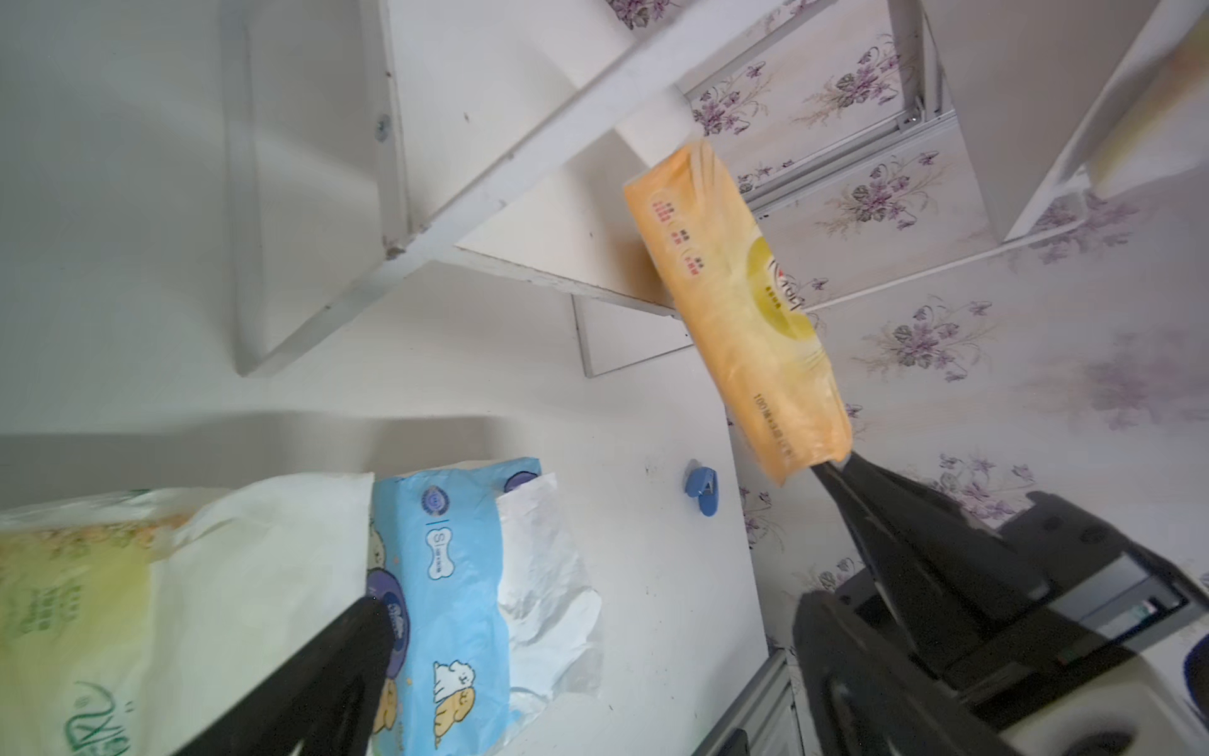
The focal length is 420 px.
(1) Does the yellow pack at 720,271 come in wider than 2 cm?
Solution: Yes.
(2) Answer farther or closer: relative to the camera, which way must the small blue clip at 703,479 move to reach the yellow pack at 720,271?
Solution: closer
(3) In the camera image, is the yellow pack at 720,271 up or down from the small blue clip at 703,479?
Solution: up
